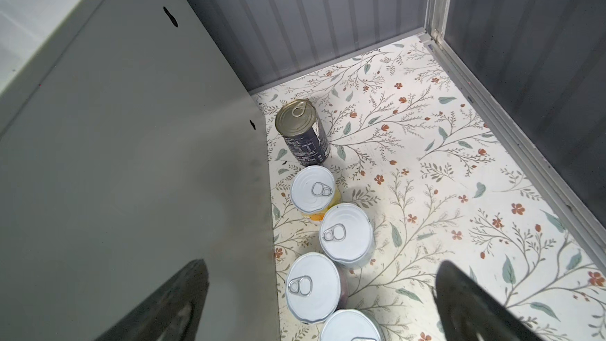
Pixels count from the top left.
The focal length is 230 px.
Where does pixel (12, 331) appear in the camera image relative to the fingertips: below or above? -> Pixel (12, 331) appears below the fingertips in the camera image.
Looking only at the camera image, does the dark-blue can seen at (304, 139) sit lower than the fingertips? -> No.
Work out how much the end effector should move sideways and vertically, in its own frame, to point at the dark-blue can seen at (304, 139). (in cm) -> To center the dark-blue can seen at (304, 139) on the tool axis, the gripper moves 2.3 cm left and 8.6 cm down.
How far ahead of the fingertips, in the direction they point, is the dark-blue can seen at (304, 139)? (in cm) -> Along the gripper's pointing direction, the dark-blue can seen at (304, 139) lies ahead of the fingertips by 28.8 cm.
